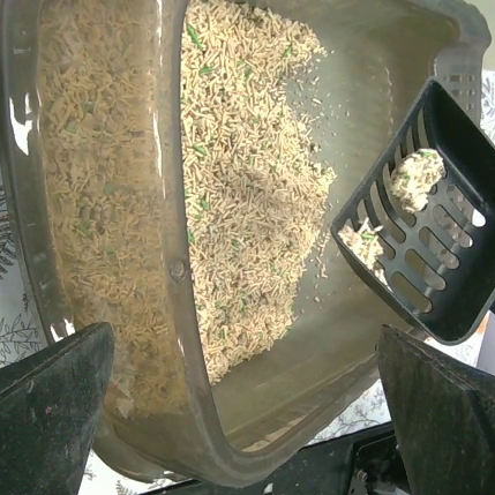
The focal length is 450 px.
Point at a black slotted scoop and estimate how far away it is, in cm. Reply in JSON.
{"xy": [451, 254], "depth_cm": 25.7}
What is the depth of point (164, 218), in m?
0.14
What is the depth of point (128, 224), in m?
0.15
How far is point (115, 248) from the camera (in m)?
0.15
